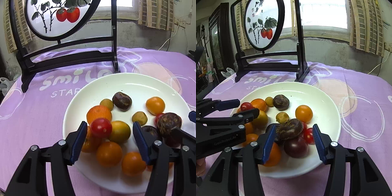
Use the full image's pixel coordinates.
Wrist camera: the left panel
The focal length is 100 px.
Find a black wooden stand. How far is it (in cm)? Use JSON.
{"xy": [69, 60], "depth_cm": 29.6}
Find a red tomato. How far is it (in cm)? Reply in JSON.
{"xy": [101, 127], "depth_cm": 11.9}
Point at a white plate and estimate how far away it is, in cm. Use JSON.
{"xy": [137, 82], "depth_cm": 24.6}
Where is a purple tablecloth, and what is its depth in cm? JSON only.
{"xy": [29, 109], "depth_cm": 21.1}
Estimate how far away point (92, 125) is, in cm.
12.4
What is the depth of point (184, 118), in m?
0.17
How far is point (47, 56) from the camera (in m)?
0.38
